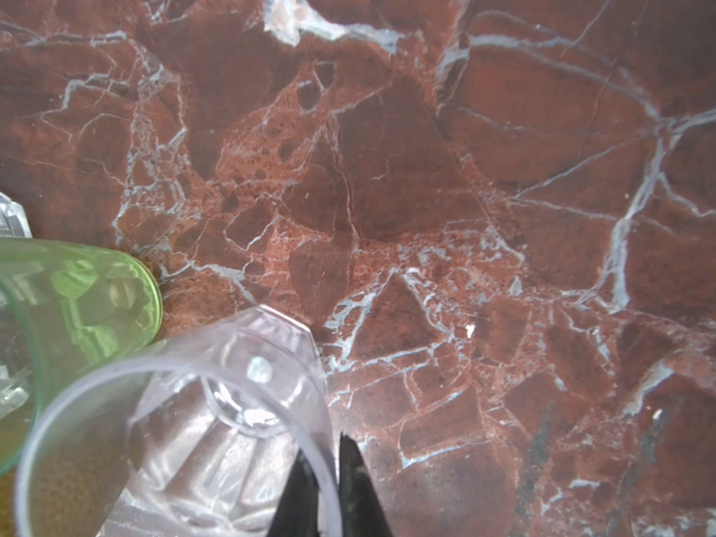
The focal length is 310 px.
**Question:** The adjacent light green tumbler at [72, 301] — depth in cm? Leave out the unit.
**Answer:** 9.8

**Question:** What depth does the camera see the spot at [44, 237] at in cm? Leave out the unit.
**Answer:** 14.9

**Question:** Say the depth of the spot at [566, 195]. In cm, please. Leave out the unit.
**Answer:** 16.1

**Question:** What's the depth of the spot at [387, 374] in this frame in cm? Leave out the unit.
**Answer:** 16.6

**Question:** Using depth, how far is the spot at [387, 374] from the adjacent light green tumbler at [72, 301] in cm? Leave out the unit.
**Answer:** 13.8

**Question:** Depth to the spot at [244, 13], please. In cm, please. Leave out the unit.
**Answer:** 14.4

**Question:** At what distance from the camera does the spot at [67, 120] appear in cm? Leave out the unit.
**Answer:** 14.3

